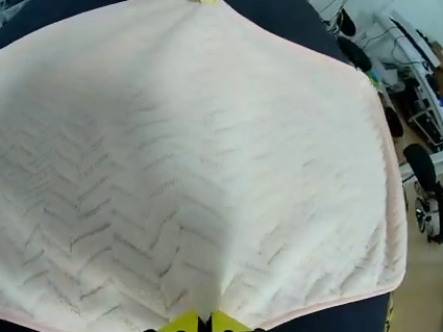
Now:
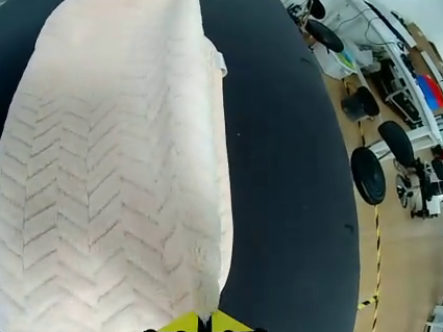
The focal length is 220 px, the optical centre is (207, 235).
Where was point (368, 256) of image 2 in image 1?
hidden
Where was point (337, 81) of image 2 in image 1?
hidden
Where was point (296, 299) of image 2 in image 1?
[335, 323]
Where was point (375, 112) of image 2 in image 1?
[399, 134]
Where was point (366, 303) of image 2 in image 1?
hidden
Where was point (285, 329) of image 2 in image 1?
out of view
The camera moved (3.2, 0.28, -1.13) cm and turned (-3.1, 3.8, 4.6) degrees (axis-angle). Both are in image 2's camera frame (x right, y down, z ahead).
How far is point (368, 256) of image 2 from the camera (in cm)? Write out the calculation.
In image 1: hidden, so can't triangulate
Depth ≈ 120.5 cm
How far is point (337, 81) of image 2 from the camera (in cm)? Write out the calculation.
In image 1: hidden, so can't triangulate
Depth ≈ 118.9 cm
